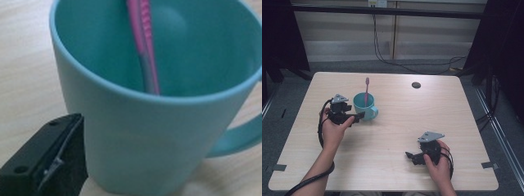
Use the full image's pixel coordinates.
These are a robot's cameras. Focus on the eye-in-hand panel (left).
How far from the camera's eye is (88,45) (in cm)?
15.9

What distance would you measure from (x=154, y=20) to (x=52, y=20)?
0.068 meters

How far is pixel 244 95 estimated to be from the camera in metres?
0.108

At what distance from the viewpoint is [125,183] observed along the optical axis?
159mm

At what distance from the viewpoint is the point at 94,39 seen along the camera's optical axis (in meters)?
0.161

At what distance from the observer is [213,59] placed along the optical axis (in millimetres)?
162

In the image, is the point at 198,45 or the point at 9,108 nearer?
the point at 198,45

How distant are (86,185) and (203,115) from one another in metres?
0.103

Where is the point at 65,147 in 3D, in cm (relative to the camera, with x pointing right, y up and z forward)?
(-1.7, -1.3, 8.1)

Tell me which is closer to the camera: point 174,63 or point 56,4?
point 56,4

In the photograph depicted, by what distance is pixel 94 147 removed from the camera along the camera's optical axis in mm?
137

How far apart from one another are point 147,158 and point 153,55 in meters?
0.056

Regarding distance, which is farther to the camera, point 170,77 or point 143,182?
point 170,77

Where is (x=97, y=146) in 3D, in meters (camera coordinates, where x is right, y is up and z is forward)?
(-0.014, -0.021, 0.135)

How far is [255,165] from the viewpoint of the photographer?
0.650 feet

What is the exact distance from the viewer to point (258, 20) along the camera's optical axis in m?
0.130
